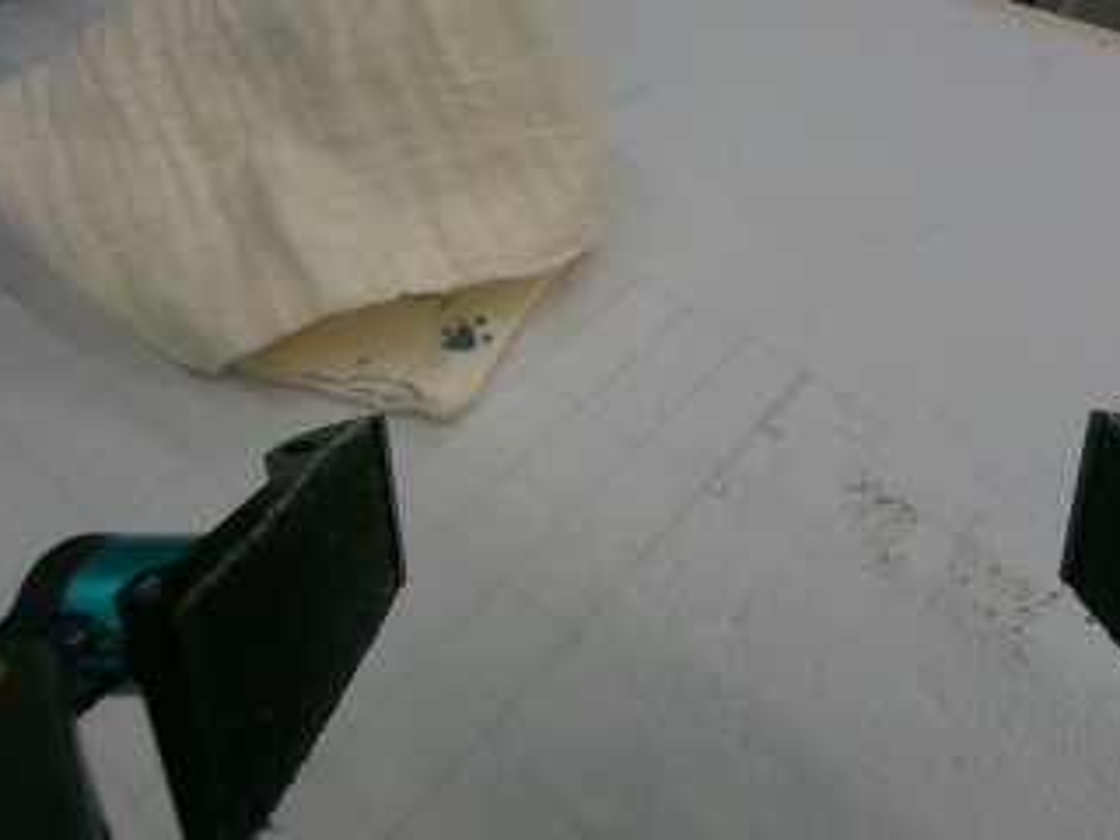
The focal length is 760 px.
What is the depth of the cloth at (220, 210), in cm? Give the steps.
Real span ≈ 15.1 cm
Edges: (1, 210), (603, 210)
Span in the image = 603 - 1 = 602 px
Depth = focal length × real span / span in the image = 760 × 15.1 / 602 = 19.1 cm
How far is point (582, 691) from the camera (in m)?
0.149
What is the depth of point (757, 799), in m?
0.137
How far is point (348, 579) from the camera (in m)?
0.083
